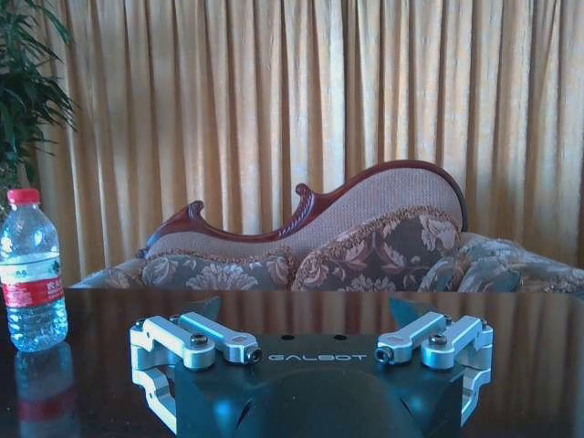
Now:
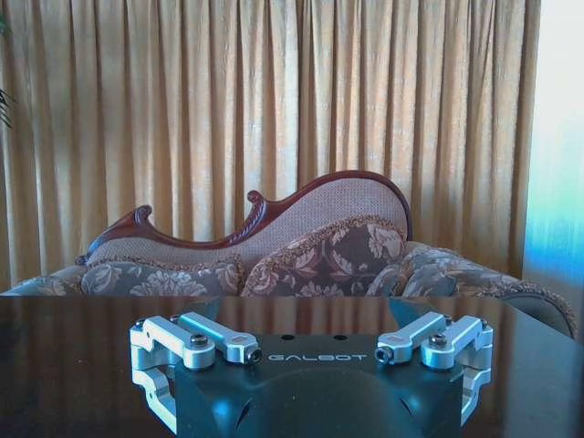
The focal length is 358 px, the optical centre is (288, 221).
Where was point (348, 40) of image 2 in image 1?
[395, 24]
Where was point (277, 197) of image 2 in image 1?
[325, 190]
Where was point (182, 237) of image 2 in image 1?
[233, 231]
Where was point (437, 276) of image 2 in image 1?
[498, 270]
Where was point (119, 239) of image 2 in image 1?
[175, 233]
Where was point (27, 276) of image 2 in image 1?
[95, 268]
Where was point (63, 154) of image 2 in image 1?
[121, 154]
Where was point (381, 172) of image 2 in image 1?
[433, 160]
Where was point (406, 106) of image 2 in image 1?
[459, 89]
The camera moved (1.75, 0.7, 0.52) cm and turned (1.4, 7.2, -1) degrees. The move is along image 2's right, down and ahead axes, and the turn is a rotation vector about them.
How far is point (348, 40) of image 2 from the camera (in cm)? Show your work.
Match in image 1: (395, 24)
Lens distortion: small
Corrected for the turn = (395, 24) rotated by (-1.4, -7.2, 1) degrees = (350, 42)
Parallax in x = 350 - 348 = 2 px, too small to triangulate
Estimated depth ≈ 228.1 cm
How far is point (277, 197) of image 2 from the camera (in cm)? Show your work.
Match in image 1: (325, 190)
Lens distortion: small
Corrected for the turn = (325, 190) rotated by (-1.4, -7.2, 1) degrees = (280, 199)
Parallax in x = 280 - 277 = 3 px, too small to triangulate
Estimated depth ≈ 230.8 cm
